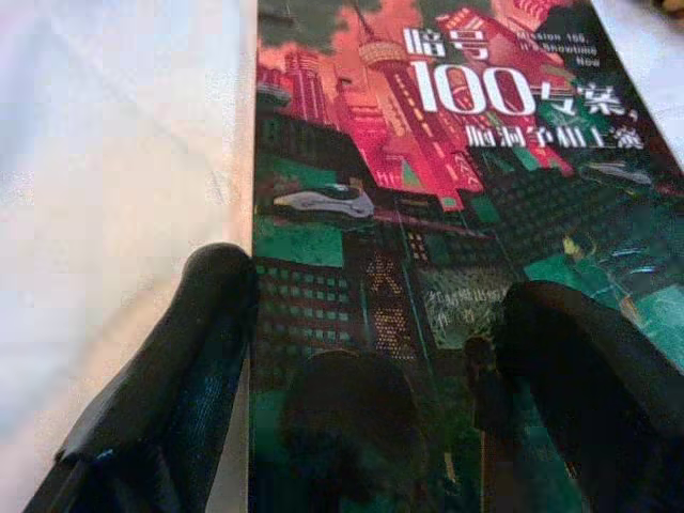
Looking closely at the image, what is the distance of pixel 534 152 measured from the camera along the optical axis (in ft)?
0.451

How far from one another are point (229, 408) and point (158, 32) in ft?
0.458

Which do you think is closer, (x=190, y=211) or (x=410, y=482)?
(x=410, y=482)

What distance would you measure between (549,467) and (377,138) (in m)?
0.096

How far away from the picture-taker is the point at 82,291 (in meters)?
0.106

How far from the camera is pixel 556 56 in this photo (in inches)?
6.43

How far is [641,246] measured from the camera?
123 millimetres

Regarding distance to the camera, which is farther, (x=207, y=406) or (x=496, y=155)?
(x=496, y=155)

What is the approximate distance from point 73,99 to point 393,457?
0.140 m

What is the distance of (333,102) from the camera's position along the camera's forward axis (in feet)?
0.450

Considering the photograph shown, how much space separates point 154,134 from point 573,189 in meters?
0.129

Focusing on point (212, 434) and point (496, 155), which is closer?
point (212, 434)

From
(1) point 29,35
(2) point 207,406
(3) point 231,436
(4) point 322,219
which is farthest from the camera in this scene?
(1) point 29,35

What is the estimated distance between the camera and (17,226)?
0.112 metres

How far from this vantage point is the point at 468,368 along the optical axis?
100 mm

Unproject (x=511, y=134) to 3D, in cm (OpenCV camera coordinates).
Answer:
(5.3, -4.0, 14.1)

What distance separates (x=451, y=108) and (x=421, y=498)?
11.4cm

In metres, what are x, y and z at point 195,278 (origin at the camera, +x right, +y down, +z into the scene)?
(-0.029, 0.004, 0.082)

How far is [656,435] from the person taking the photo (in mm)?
56

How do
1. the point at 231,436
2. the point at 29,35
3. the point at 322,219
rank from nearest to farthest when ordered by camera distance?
the point at 231,436 → the point at 322,219 → the point at 29,35

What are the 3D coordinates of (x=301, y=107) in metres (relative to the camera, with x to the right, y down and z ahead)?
(-0.014, -0.047, 0.135)

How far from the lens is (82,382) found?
96 mm

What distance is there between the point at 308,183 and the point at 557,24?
0.131 m
